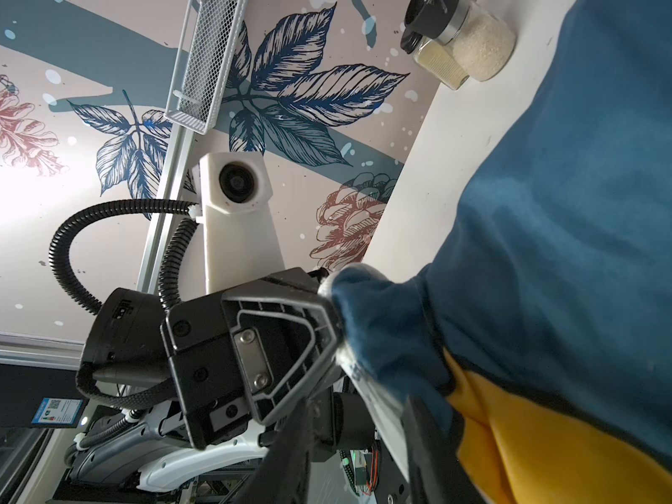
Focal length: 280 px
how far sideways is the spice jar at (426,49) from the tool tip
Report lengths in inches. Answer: 3.6 to the right
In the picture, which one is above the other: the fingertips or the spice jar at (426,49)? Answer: the spice jar at (426,49)
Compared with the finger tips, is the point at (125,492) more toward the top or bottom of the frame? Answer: bottom
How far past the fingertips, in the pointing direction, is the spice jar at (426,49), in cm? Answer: 39.8
